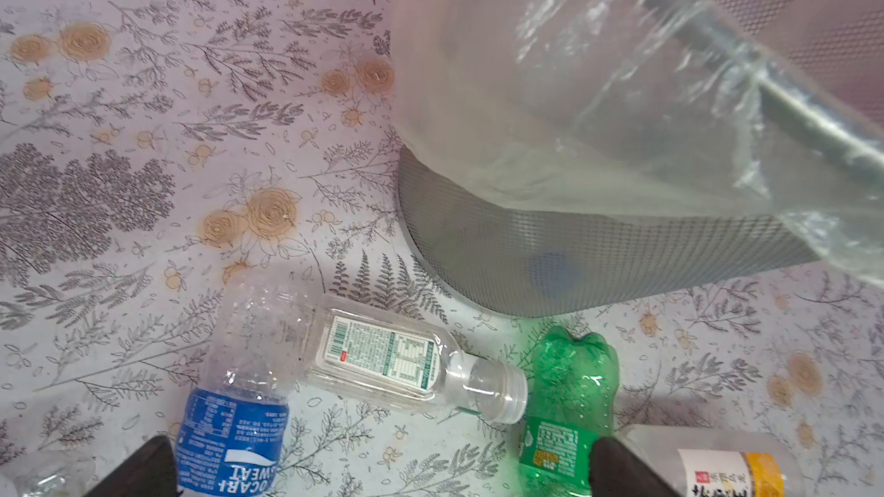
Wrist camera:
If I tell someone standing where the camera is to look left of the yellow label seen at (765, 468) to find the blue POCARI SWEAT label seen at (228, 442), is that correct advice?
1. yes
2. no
1.
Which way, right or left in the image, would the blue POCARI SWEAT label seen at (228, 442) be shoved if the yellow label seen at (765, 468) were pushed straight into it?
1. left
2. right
1.
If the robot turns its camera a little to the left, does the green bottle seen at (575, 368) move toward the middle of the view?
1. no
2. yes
1.
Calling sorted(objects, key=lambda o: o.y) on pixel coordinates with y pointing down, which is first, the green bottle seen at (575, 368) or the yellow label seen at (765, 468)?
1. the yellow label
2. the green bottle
2.
